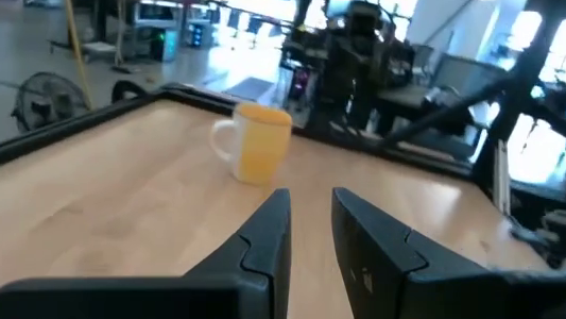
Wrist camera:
### the orange mug how wide
Use a full sentence.
The estimated width of the orange mug is 11.1 centimeters.

